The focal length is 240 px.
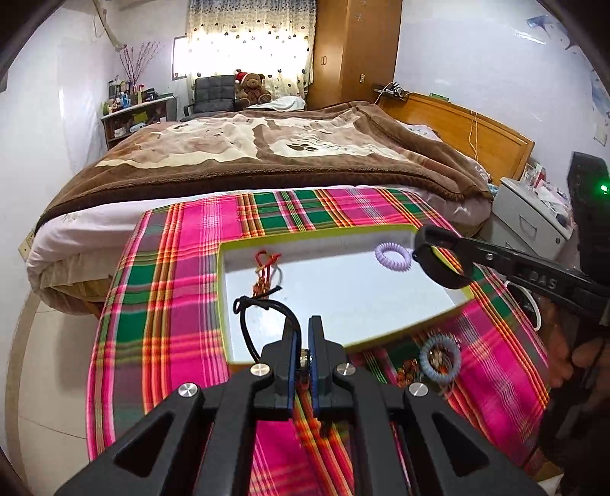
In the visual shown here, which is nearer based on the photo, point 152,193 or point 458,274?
point 458,274

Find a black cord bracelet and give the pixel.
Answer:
[252, 317]

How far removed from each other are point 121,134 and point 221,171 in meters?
2.076

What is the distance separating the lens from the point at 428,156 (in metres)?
0.903

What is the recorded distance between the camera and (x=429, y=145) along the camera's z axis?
34.84 inches

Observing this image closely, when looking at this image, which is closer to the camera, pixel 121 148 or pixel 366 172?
pixel 366 172

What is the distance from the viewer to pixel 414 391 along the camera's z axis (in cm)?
6.3

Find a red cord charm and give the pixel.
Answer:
(267,269)

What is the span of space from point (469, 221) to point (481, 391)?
76.8 cm

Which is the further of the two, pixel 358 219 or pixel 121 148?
pixel 121 148

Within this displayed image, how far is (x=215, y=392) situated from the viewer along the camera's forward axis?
6.9cm

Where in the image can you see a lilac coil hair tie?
(393, 256)

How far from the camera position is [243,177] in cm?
51.1

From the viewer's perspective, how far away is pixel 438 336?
0.207 metres

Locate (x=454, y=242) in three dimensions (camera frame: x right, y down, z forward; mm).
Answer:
(134, -18, 174)

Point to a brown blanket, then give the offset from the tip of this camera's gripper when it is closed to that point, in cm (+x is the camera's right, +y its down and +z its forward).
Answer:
(267, 153), offset (-11.5, -40.9, 60.5)

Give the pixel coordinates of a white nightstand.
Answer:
(530,214)

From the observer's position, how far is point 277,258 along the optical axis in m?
0.290

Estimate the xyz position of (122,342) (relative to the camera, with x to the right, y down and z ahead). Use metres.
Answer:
(-0.184, 0.082, 0.179)

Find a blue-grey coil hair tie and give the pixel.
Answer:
(439, 359)

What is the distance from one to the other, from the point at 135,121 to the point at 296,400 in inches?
103.88

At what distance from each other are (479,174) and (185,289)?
3.788ft

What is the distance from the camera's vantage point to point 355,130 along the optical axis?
1.309 meters
